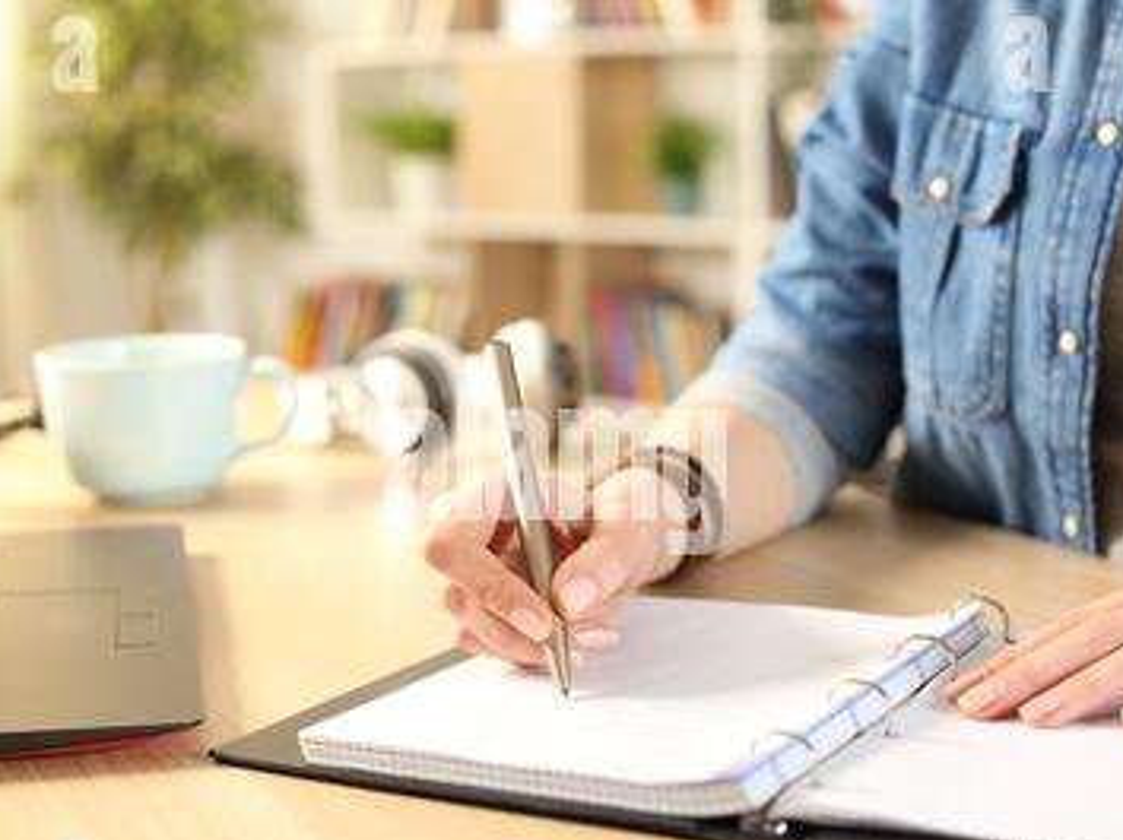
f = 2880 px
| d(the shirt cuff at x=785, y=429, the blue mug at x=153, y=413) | 298mm |
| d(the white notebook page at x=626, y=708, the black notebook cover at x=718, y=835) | 92mm |
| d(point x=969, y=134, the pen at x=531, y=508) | 352mm |
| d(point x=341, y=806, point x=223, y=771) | 56mm |
